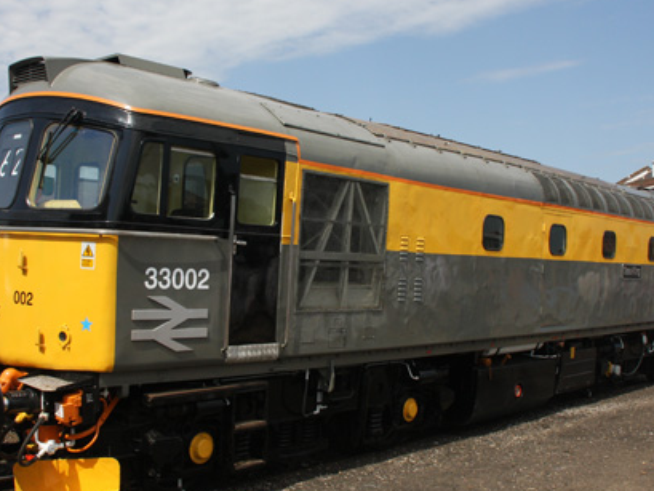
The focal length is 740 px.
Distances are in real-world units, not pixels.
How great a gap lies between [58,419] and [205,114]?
2.77m

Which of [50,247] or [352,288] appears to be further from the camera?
[352,288]

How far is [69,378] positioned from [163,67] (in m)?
3.17

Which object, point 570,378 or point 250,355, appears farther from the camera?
point 570,378

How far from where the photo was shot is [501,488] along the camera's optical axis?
7.11 metres

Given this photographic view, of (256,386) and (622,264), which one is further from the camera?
(622,264)

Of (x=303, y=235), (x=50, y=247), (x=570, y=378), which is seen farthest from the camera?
(x=570, y=378)

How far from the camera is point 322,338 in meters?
7.24

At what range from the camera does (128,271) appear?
576 cm

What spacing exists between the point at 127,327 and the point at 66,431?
0.93 metres

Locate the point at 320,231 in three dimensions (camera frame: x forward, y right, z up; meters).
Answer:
(7.27, -0.06, 0.14)

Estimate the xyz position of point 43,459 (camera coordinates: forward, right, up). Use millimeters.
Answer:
(5733, -2209, -1672)

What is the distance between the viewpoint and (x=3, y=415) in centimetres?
542

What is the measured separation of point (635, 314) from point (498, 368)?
4.90m

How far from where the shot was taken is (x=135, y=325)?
19.1 feet

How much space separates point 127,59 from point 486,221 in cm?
498

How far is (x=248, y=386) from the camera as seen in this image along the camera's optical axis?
6.64 metres

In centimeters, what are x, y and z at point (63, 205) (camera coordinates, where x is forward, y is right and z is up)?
(590, -212, 32)

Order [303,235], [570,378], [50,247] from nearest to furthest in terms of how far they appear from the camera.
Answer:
[50,247] < [303,235] < [570,378]

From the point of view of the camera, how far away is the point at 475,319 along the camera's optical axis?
933 centimetres

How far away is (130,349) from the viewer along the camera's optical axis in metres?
5.77

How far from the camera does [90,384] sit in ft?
18.7

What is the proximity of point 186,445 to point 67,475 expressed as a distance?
1041 millimetres
